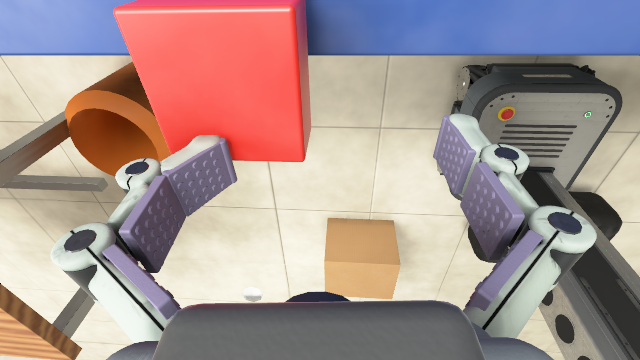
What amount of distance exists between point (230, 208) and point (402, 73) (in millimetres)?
1090

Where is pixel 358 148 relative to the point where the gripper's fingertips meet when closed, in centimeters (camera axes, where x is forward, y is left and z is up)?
(117.9, -16.7, 12.0)

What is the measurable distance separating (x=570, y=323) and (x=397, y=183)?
84.8 cm

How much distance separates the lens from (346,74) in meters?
1.116

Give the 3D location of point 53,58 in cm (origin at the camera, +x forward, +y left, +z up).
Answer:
(116.2, 103.3, 47.1)

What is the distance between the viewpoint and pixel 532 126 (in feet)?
3.031

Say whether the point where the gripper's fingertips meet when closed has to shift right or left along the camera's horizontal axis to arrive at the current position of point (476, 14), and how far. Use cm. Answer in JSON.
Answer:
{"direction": "right", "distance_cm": 5.9}

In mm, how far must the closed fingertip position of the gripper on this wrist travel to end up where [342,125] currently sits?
1136

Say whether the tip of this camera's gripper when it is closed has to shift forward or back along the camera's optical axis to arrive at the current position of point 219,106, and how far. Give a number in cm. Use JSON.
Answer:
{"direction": "back", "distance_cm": 2.4}

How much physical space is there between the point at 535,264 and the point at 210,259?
207.6cm

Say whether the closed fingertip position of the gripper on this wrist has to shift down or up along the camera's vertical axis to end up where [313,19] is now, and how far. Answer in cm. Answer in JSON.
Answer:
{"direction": "up", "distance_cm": 4.7}

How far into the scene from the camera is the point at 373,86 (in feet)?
3.730

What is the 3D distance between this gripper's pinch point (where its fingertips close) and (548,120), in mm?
1047

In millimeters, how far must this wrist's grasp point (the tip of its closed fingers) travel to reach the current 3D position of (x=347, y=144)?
1184

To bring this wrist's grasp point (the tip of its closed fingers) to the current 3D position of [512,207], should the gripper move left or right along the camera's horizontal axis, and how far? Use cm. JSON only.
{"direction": "right", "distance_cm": 5.5}

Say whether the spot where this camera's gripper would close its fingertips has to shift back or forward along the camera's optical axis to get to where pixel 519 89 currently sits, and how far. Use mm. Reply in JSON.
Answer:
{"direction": "forward", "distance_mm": 719}

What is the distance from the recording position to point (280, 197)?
5.059ft

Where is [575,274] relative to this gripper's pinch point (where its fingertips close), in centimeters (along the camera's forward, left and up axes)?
(57.0, -60.2, -24.2)

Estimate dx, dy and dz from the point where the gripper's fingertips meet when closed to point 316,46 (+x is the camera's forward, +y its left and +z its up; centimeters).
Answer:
(-1.0, 0.3, 3.9)

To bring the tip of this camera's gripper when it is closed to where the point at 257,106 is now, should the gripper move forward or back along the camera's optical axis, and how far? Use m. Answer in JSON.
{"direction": "back", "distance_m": 0.025}
